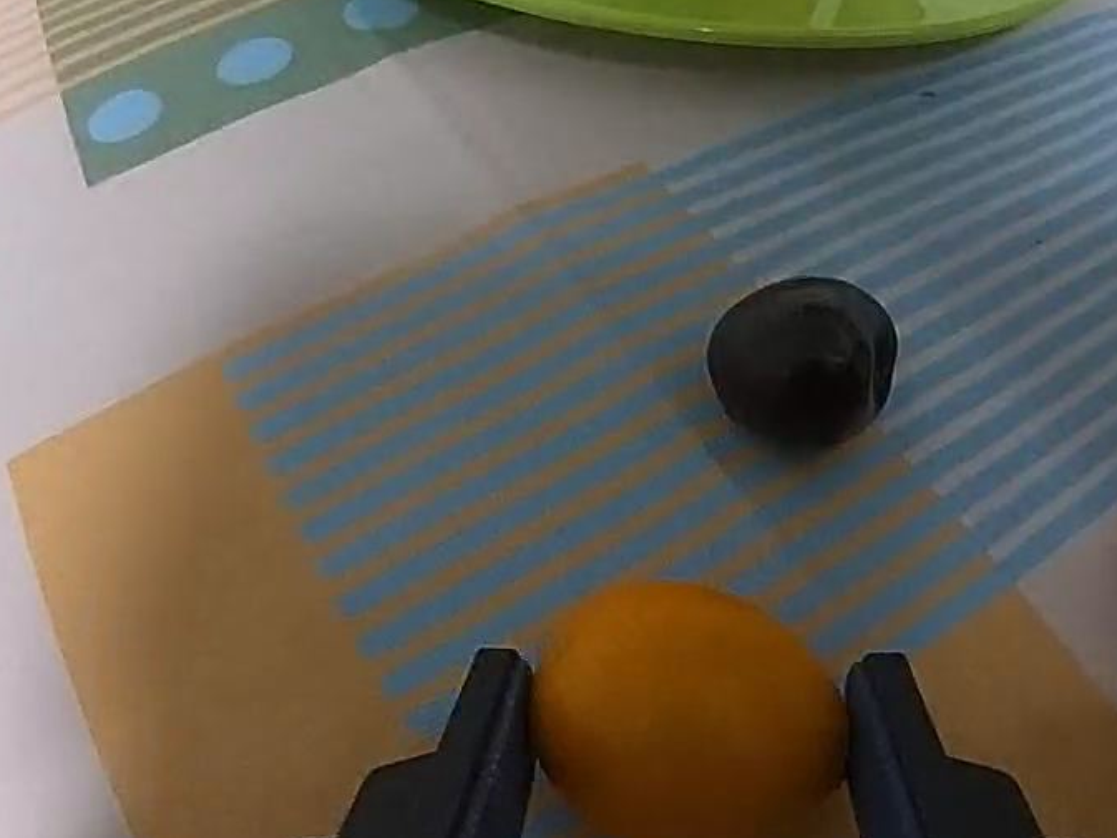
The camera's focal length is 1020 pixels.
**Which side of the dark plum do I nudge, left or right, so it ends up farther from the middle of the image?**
left

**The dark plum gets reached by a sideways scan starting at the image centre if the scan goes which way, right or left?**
right

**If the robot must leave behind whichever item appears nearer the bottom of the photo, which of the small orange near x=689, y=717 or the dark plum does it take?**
the dark plum

